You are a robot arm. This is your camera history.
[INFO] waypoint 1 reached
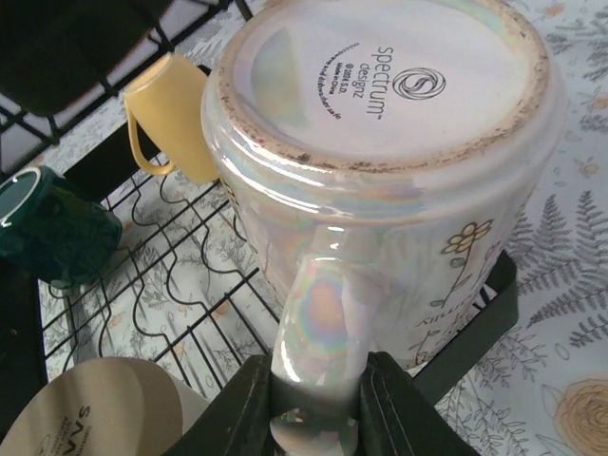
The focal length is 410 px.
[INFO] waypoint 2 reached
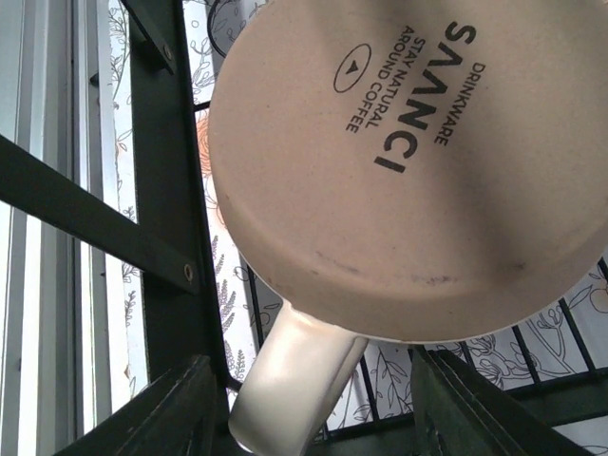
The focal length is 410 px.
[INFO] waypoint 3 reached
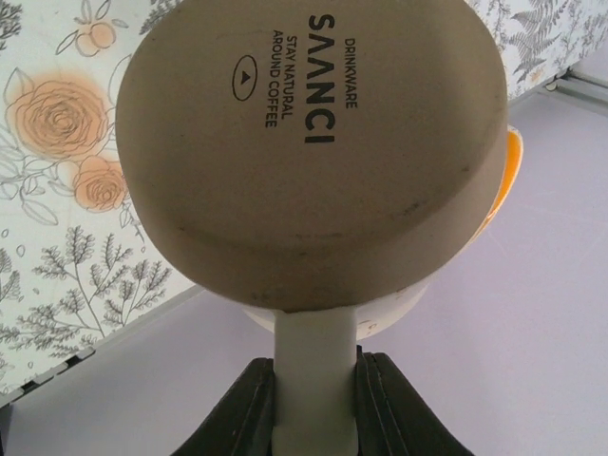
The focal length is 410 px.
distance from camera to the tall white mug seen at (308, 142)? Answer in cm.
7.8cm from the camera.

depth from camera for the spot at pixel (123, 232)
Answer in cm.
Looks like 24.3cm.

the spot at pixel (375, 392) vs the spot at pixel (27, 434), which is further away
The spot at pixel (27, 434).

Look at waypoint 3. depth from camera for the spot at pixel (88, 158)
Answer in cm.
20.8cm or so.

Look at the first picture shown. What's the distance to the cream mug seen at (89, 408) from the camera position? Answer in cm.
The camera is 18.1cm from the cream mug seen at (89, 408).

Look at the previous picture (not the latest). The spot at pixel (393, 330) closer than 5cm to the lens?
no

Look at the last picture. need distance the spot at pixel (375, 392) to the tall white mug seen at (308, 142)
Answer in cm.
I'd say 4.8cm.

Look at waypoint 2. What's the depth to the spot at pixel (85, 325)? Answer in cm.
Somewhere near 20.8cm.

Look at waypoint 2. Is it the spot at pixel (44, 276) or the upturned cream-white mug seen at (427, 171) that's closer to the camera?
the upturned cream-white mug seen at (427, 171)

